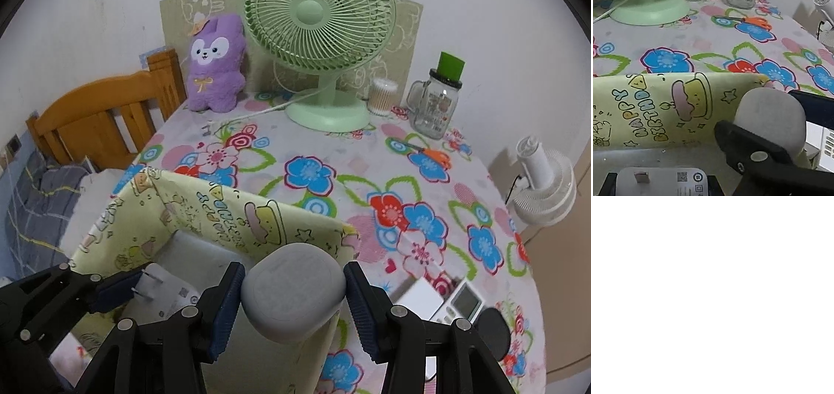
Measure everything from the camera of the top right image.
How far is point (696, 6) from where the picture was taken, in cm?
47.6
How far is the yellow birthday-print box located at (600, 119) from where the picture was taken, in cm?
15.8
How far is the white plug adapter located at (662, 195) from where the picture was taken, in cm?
8.9
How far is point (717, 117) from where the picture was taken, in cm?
18.9
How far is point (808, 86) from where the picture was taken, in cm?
34.6
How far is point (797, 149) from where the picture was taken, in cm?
11.6
